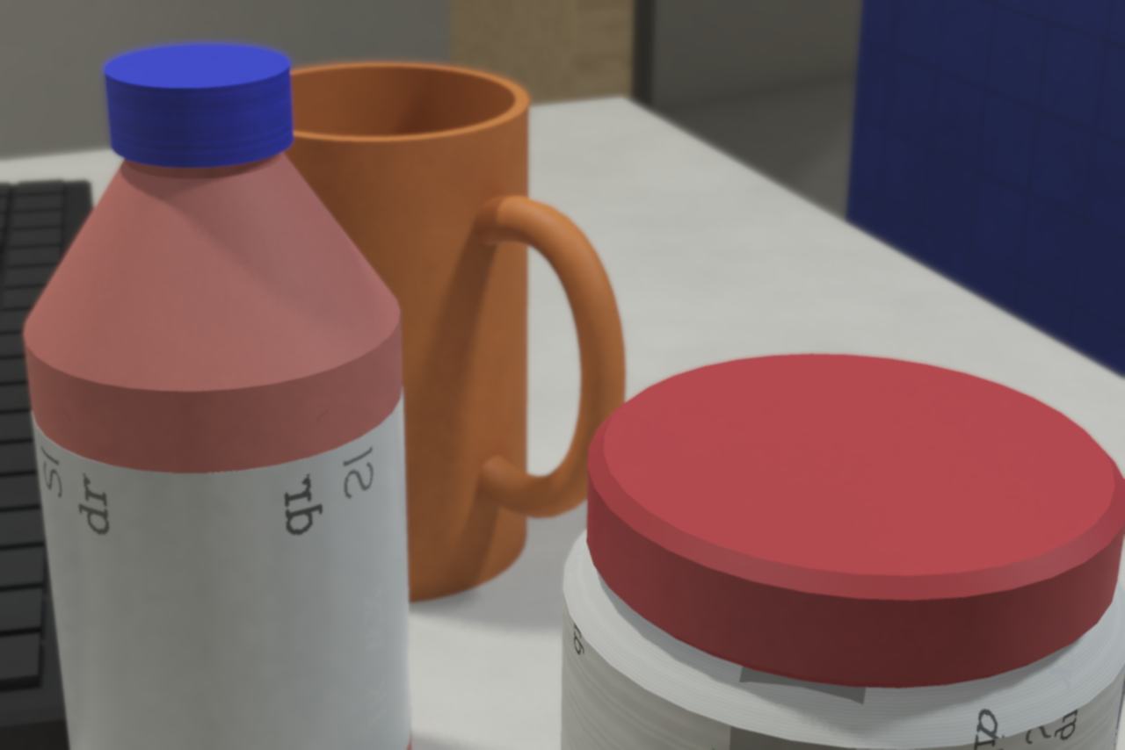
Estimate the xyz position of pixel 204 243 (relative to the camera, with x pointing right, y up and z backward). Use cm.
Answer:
(-5.7, 2.1, -29.1)

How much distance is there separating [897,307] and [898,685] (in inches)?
15.93

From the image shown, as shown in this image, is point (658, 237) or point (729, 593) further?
point (658, 237)

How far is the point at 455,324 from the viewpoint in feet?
1.320

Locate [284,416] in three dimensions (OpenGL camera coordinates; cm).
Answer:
(-4.5, -0.7, -29.3)

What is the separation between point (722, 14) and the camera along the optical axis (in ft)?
13.396

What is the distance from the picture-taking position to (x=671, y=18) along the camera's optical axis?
4.001 m

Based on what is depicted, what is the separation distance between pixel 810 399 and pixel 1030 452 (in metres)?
0.031

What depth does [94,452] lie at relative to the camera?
296mm

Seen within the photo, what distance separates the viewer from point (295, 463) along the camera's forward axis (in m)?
0.297

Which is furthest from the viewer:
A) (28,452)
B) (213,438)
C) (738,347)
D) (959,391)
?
(738,347)

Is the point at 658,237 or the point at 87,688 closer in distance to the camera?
the point at 87,688

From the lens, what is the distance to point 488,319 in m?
0.408

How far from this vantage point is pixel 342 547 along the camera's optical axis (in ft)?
1.015

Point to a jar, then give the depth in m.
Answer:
(844, 566), 0.207 m

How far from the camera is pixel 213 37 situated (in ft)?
11.082

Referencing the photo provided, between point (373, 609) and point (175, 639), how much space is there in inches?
1.39

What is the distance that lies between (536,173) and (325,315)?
0.446 m
